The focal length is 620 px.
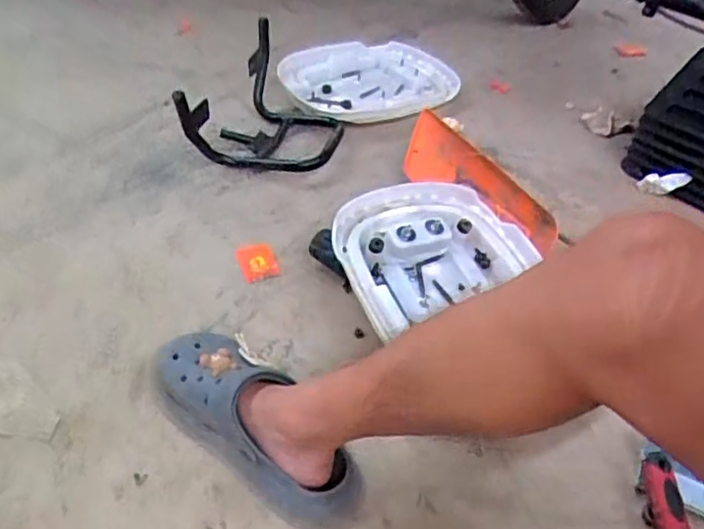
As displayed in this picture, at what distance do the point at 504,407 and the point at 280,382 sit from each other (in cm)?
26.8

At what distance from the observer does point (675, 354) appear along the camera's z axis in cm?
32.9

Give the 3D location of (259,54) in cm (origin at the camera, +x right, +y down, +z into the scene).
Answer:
(-17.1, -39.0, 115.1)

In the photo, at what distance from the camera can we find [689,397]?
0.334 m

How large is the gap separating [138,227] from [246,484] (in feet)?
1.502

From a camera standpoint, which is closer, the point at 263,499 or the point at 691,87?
the point at 263,499

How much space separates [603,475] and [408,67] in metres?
0.951

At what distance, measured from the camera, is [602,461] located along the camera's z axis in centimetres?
69.1

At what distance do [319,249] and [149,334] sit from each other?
24.6cm

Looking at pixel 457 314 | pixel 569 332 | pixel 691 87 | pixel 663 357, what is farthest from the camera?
pixel 691 87

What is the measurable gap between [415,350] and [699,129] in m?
0.812

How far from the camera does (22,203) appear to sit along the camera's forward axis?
88.0 centimetres

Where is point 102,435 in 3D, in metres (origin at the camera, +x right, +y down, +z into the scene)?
(-0.265, 0.182, 0.659)

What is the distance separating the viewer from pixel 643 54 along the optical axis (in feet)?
5.293

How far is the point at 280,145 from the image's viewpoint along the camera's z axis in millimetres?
1095

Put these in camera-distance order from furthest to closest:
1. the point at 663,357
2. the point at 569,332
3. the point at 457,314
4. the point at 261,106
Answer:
the point at 261,106 > the point at 457,314 > the point at 569,332 > the point at 663,357

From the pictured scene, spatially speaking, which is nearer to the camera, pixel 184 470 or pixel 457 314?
pixel 457 314

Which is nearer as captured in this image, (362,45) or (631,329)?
(631,329)

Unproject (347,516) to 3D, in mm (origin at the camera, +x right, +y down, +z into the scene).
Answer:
(-4, 252, 621)

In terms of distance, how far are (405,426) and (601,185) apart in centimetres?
85.7

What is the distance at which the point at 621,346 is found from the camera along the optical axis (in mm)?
350

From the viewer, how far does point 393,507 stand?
63.8cm

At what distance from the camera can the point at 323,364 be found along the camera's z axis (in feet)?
2.553
